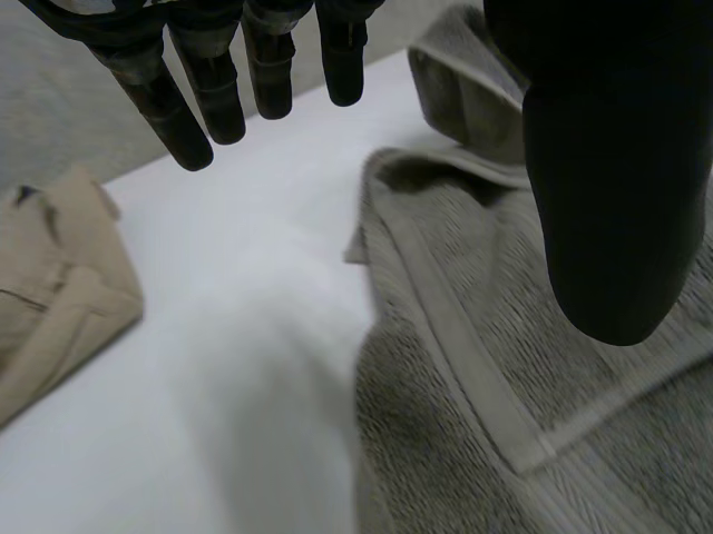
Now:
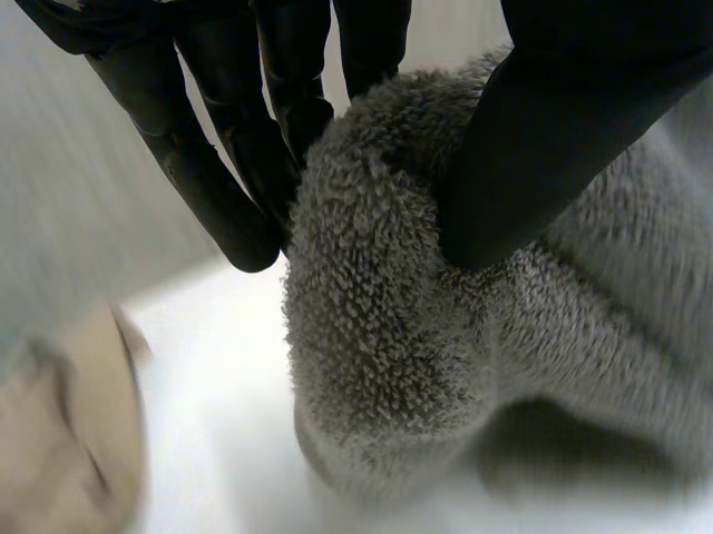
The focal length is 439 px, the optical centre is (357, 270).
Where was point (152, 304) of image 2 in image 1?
[115, 187]
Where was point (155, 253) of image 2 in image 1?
[113, 139]
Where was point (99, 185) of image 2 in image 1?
[49, 62]
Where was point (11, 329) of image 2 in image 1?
out of view
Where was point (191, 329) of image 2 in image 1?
[161, 199]
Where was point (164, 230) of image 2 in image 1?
[121, 116]
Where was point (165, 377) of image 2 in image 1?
[144, 232]
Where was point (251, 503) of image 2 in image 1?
[241, 293]
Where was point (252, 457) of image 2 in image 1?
[237, 268]
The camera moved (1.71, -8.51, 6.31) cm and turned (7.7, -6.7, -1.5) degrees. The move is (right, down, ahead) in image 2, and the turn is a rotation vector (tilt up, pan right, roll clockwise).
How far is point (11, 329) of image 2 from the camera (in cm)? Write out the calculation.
Match in image 1: out of view, so can't triangulate
Depth: about 56.0 cm
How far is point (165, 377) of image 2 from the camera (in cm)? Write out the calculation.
Match in image 1: (144, 232)
Lens distortion: small
With the camera's turn undone = (144, 232) rotated by (-7.7, 6.7, 1.5) degrees = (205, 287)
Shift in y = 287 - 377 = -90 px
Pixels from centre = 287 - 270 = 17 px
Depth = (focal length * move down - pixels from centre * move ahead) / shift = (439 * (-8.51) - 17 * 6.31) / (-90) = (-3735.89 - 107.27) / (-90) = -3843.16 / (-90) = 42.7 cm
